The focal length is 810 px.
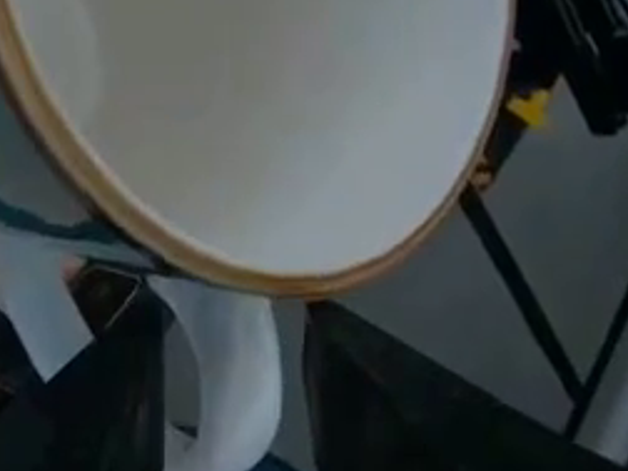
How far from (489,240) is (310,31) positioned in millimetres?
2073

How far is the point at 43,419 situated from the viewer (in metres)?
0.069

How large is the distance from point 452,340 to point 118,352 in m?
1.953

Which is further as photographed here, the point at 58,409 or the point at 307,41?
the point at 307,41

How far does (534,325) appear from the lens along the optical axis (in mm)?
2332

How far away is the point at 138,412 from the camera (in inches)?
3.10

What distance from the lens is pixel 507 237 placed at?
2.238 m

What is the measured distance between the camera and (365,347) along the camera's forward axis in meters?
0.092

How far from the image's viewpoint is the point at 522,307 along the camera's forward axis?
2.267 metres

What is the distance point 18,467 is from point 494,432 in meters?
0.040

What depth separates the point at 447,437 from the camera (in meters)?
0.072

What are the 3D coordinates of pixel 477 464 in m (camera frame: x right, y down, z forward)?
(0.012, 0.018, 0.068)

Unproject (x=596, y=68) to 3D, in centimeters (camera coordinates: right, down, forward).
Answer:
(22.6, -13.7, 70.2)

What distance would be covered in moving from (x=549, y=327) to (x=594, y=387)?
0.377 meters

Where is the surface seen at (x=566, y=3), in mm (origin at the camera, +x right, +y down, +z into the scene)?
(194, -182, 667)

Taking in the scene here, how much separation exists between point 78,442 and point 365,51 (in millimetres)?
80

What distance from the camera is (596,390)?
2.660m

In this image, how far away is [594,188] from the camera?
2597mm

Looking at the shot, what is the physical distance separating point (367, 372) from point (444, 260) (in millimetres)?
1898
